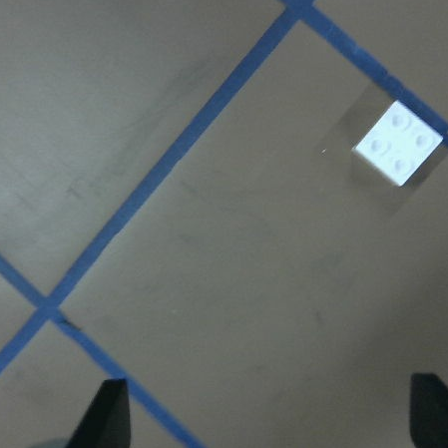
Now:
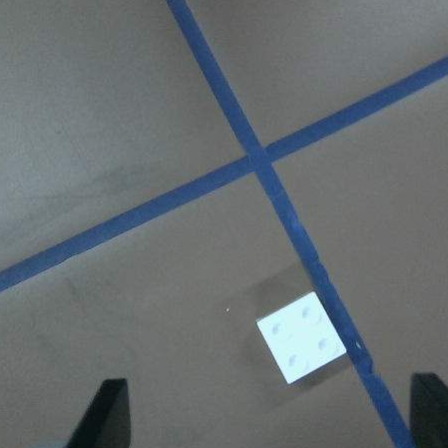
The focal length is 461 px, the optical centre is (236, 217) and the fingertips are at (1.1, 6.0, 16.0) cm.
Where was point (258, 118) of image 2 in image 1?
out of view
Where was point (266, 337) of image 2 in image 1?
[369, 156]
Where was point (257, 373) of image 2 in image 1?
[369, 190]
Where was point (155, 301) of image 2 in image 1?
[260, 170]
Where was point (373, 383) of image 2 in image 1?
out of view
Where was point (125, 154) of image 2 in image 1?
[180, 56]
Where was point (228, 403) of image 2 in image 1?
[355, 222]
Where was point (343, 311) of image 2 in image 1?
[426, 109]
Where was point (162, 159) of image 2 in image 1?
[213, 46]
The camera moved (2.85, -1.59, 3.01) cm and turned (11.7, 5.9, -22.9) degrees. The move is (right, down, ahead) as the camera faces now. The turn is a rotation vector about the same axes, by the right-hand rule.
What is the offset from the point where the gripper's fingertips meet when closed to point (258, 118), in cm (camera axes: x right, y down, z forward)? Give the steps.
Match in image 1: out of view, so can't triangulate
Depth ≈ 25.9 cm
Right of the camera = (x - centre x) * depth / focal length = (258 - 236) * 25.9 / 461 = 1.2 cm
Down from the camera = (y - centre y) * depth / focal length = (118 - 217) * 25.9 / 461 = -5.6 cm
Offset = (right, down, depth) - fingertips = (1.2, -5.6, 25.9) - (1.1, 6.0, 16.0) = (0.1, -11.6, 9.9) cm
Would closing now pinch that exact spot? no
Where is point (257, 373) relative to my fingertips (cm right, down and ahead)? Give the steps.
Match in image 1: (369, 190)
Lens distortion: small
Without the rotation = (369, 190) rotated by (-11.7, -5.9, 22.9) degrees = (303, 326)
Disparity in y = 326 - 373 = -47 px
Pixels from centre = 326 - 217 = 109 px
Depth = (focal length * move down - pixels from centre * move ahead) / disparity = (461 * (-1.59) - 109 * 3.01) / (-47) = (-732.99 - 328.09) / (-47) = -1061.08 / (-47) = 22.6 cm
Right of the camera = (x - centre x) * depth / focal length = (257 - 236) * 22.6 / 461 = 1.0 cm
Down from the camera = (y - centre y) * depth / focal length = (373 - 217) * 22.6 / 461 = 7.6 cm
Offset = (right, down, depth) - fingertips = (1.0, 7.6, 22.6) - (1.1, 6.0, 16.0) = (-0.1, 1.6, 6.6) cm
Would closing now pinch that exact spot? no
